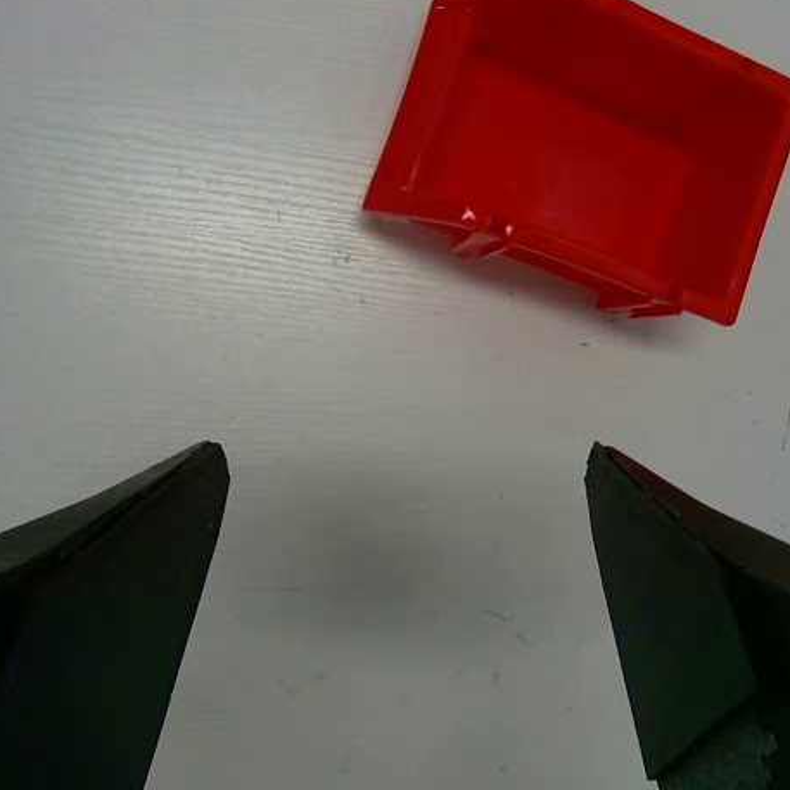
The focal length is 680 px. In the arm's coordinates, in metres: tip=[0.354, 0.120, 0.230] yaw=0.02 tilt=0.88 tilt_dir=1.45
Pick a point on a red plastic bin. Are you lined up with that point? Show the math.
Red plastic bin: pixel (590, 151)
Going straight down, the gripper lands at: (354, 406)
Offset right in the picture: about 0.129 m
Offset up in the picture: about 0.142 m
Picture right, in the arm's axes = (cos(yaw), sin(yaw)) = (cos(0.02), sin(0.02)) = (1.000, 0.020)
Picture up, in the arm's axes = (-sin(yaw), cos(yaw)) = (-0.020, 1.000)
Move = offset right * picture right + offset up * picture up = 0.129 * (1.000, 0.020) + 0.142 * (-0.020, 1.000) = (0.126, 0.145) m
New position = tip + move = (0.354, 0.120) + (0.126, 0.145) = (0.480, 0.265) m
Distance to move = sqrt(0.126^2 + 0.145^2) = 0.192 m
Lined up (within 0.02 m)? 0.192 >= 0.02, so no
